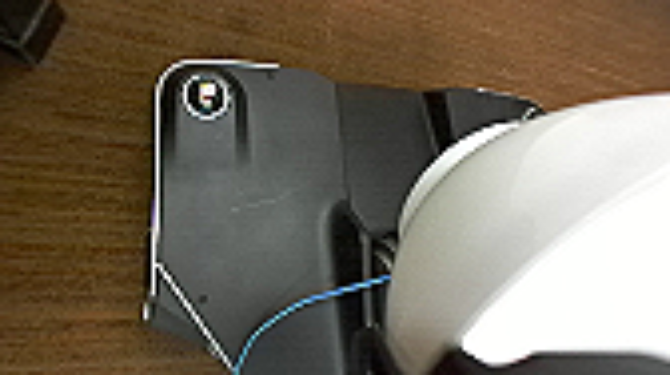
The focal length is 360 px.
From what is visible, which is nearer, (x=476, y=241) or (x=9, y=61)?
(x=476, y=241)

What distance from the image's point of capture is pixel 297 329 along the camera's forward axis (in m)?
0.40

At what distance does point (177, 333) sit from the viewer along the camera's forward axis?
0.40 meters

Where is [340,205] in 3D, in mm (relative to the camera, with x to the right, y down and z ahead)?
(8, 23, 460)

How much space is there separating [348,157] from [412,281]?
39.6 cm

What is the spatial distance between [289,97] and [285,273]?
0.23 m

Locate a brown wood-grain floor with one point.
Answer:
(85, 201)

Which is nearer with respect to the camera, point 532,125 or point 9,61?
point 532,125

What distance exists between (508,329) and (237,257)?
1.125 ft

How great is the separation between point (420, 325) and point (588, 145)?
0.08 m

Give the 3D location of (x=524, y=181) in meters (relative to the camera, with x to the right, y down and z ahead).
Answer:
(0.063, -0.002, 0.120)

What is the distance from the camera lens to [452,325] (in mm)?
114

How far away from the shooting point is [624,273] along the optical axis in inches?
3.98

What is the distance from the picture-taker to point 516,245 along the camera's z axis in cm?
10.9

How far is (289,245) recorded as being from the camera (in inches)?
16.82

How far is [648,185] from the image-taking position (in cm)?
10.0

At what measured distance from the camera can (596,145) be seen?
0.384ft

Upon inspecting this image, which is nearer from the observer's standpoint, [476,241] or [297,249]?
[476,241]

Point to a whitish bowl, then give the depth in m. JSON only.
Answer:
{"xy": [536, 241], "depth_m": 0.106}
